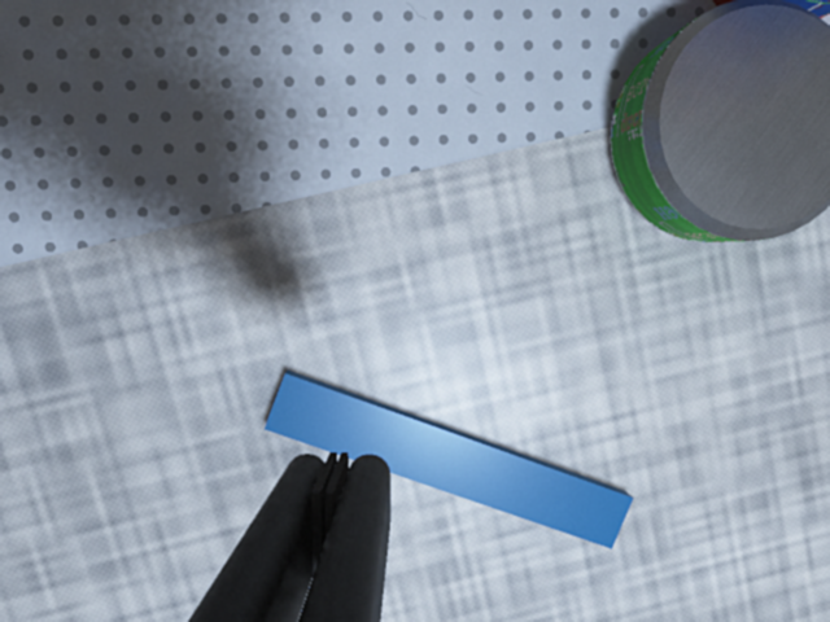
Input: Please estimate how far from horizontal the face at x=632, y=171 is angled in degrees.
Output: 90°
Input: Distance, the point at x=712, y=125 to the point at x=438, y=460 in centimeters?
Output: 16.1 centimeters
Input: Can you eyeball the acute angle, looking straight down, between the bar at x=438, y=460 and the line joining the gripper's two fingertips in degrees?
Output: 21°
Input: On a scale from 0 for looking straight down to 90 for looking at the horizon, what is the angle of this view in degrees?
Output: 8°
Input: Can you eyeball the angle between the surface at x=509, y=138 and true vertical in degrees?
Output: 90°
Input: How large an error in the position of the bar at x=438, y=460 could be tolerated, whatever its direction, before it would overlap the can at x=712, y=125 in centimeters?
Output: 10.8 centimeters
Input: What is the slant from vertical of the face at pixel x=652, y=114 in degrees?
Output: 46°
